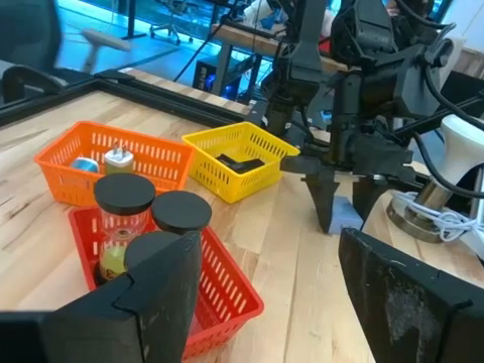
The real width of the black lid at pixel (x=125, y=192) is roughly 0.043 meters.
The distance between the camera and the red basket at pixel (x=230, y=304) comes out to 0.274 meters.
